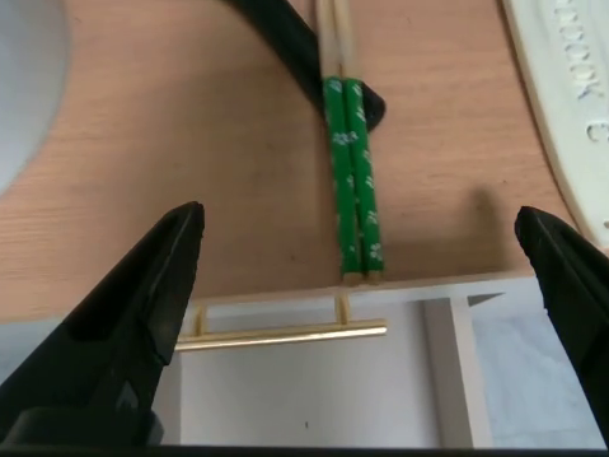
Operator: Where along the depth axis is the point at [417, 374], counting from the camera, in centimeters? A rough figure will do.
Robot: Looks like 53 cm.
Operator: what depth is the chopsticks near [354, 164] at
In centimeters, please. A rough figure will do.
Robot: The depth is 17 cm.
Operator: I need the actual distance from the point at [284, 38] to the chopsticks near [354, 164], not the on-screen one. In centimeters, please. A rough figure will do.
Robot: I get 7 cm.
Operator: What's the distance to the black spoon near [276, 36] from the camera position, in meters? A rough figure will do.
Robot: Around 0.19 m.
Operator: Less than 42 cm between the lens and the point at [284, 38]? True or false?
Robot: True
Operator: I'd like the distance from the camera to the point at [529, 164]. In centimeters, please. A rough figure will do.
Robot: Somewhere near 18 cm.
